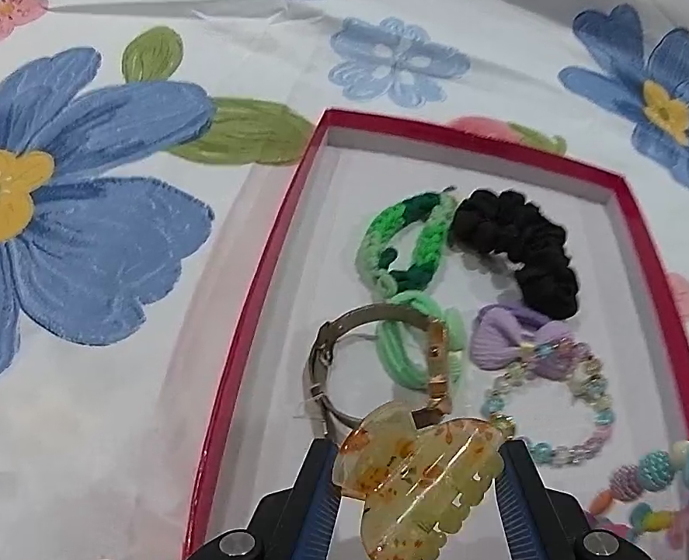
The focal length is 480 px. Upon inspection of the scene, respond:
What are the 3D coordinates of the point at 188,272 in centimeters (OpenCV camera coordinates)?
(-7.4, -0.5, 21.9)

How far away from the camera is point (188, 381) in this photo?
7.30 inches

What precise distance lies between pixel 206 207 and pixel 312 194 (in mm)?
60

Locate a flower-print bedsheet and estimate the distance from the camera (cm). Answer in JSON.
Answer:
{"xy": [50, 209], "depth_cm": 22.5}

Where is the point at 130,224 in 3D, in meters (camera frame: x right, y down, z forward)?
(-0.110, -0.030, 0.228)

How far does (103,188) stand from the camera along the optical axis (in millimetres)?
238

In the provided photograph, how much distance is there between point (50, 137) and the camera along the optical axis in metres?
0.25

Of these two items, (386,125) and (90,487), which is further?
(386,125)

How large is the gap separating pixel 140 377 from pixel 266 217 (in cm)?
10.7

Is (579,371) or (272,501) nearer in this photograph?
(272,501)

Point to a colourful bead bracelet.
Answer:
(658, 481)

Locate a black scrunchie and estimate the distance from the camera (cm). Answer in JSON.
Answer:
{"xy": [517, 255], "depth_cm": 23.9}

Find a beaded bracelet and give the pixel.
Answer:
[557,411]

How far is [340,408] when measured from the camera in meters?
0.19

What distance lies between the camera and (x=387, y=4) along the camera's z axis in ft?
1.24

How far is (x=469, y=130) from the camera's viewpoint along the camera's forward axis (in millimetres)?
326

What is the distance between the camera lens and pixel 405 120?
0.30 metres

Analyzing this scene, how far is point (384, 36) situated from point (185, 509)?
36.0cm

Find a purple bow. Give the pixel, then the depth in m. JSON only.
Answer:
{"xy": [517, 342], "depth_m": 0.209}

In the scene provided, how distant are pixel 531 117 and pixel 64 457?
1.225 feet

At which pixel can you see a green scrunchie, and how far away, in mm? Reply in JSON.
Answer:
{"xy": [405, 241], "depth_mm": 258}

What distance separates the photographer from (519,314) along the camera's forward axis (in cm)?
22.5

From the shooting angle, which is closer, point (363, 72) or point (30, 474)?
point (30, 474)
